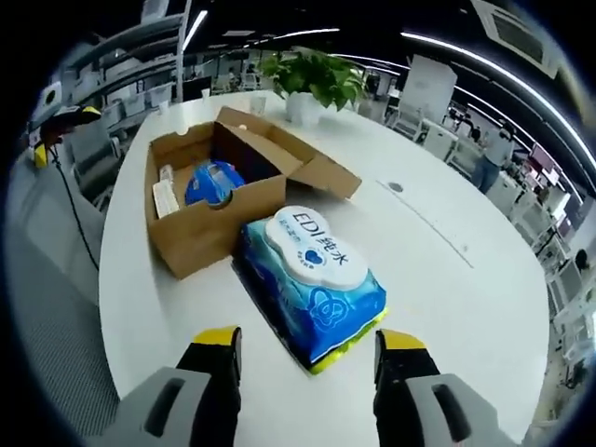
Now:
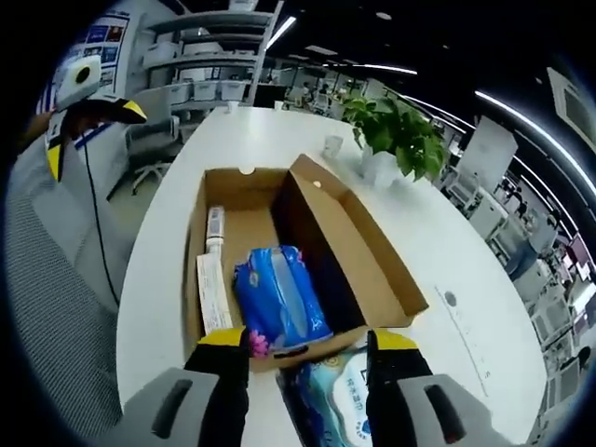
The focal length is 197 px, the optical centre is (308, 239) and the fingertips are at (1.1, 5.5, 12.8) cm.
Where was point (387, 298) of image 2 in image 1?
[313, 174]
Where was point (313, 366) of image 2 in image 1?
[249, 223]
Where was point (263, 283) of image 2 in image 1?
[202, 183]
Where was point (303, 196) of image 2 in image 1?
[231, 133]
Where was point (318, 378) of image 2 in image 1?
[254, 227]
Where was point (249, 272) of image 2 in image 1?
[192, 183]
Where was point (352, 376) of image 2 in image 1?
[285, 218]
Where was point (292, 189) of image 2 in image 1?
[223, 133]
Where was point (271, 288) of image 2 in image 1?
[207, 181]
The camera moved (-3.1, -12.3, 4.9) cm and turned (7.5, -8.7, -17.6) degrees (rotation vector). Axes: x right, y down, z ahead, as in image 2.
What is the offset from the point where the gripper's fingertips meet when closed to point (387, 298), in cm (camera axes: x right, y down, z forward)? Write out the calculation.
In image 1: (313, 174)
Lens distortion: too large to triangulate
Estimated depth ~ 26.6 cm
Right of the camera ~ 11.8 cm
Down from the camera ~ 8.8 cm
From the fingertips = (right, down, depth) - fingertips = (11.8, 8.8, 26.6) - (1.1, 5.5, 12.8) = (10.7, 3.3, 13.8) cm
Between the fingers? no
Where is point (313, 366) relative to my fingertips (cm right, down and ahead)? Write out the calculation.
In image 1: (249, 223)
Lens distortion: too large to triangulate
Estimated depth ~ 15.9 cm
Right of the camera ~ 0.5 cm
Down from the camera ~ 12.1 cm
From the fingertips = (right, down, depth) - fingertips = (0.5, 12.1, 15.9) - (1.1, 5.5, 12.8) = (-0.6, 6.6, 3.1) cm
Between the fingers? no
